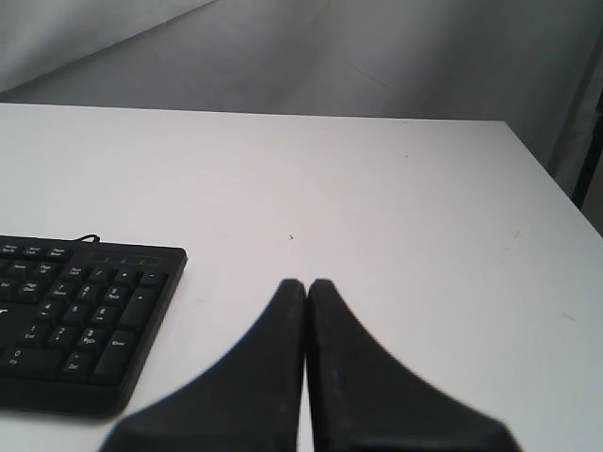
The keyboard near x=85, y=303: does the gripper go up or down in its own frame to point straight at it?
down
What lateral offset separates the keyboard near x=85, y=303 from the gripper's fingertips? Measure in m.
left by 0.150
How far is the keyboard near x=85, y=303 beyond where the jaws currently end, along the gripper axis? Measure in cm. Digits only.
18.4
